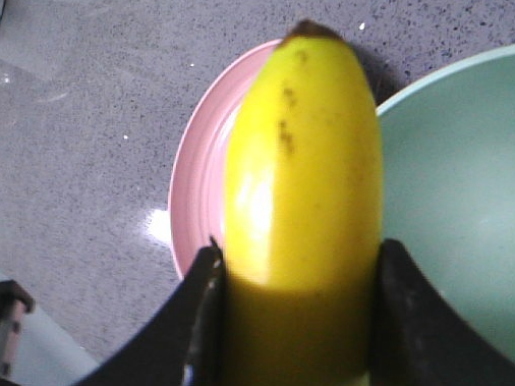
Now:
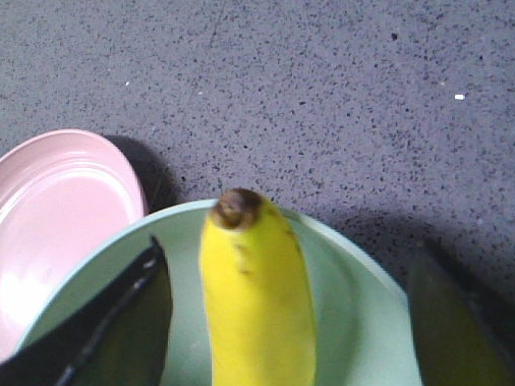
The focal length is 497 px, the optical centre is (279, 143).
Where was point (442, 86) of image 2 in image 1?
out of view
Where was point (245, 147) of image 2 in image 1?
[483, 24]
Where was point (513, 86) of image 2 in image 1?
out of view
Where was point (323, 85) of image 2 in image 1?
out of view
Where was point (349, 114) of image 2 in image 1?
out of view
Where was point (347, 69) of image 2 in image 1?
out of view
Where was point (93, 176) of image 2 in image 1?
hidden
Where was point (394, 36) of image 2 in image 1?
out of view
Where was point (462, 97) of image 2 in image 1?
out of view
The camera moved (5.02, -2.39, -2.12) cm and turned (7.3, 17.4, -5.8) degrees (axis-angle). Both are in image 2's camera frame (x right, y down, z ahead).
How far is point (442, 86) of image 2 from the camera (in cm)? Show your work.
In image 1: out of view, so can't triangulate
Estimated depth: about 28.8 cm
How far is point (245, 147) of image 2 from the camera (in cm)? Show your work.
In image 1: (483, 24)
Lens distortion: small
With the camera's turn undone = (483, 24) rotated by (-7.3, -17.4, 5.8) degrees = (326, 108)
Disparity in x = 326 - 245 = 81 px
Pixels from centre = 326 - 279 = 47 px
Depth = (focal length * move right - pixels from centre * move ahead) / disparity = (497 * 5.02 - 47 * (-2.12)) / 81 = (2494.94 - (-99.64)) / 81 = 2594.58 / 81 = 32.0 cm
